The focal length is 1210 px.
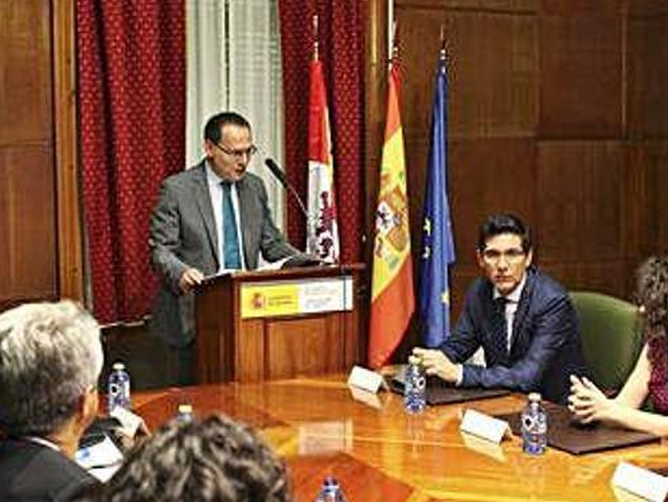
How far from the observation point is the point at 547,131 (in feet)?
19.8

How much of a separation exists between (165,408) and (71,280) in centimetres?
172

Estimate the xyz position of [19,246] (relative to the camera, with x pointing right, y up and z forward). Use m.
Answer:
(-1.28, 0.02, 4.87)

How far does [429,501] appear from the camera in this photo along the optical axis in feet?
8.25

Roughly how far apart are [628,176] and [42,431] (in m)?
4.78

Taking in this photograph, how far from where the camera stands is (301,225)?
213 inches

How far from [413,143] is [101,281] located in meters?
1.63

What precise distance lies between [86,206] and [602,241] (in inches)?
107

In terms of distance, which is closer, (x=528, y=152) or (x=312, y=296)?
(x=312, y=296)

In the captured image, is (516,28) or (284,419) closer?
(284,419)

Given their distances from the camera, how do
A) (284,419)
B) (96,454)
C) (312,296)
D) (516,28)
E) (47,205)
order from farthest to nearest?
(516,28), (47,205), (312,296), (284,419), (96,454)

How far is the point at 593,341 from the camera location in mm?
4195

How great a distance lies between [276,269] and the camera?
3.89 m

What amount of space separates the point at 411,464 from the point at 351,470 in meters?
0.14

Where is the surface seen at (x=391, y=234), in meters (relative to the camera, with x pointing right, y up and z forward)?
(0.25, 0.07, 5.30)

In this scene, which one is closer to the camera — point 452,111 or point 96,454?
point 96,454

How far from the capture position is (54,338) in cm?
195

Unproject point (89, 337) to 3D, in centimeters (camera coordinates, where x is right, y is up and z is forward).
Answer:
(-40, -14, 198)

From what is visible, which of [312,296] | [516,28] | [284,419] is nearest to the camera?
[284,419]

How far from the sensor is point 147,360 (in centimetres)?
515

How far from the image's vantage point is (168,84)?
511cm

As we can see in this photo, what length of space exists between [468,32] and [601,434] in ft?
10.2

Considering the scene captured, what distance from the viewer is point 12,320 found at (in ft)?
6.45
